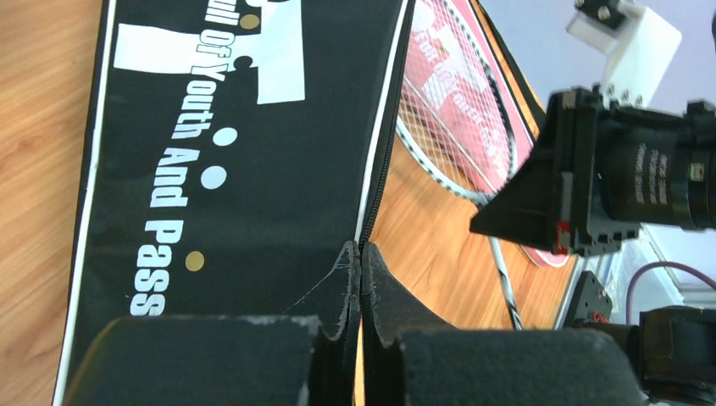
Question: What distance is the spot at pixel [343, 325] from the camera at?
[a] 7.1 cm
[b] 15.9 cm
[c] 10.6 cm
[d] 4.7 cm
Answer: [a] 7.1 cm

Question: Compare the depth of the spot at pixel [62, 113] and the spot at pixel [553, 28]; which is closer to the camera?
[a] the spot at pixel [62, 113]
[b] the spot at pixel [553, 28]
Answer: [a] the spot at pixel [62, 113]

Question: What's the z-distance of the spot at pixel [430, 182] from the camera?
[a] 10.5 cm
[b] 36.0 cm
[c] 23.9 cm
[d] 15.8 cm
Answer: [b] 36.0 cm

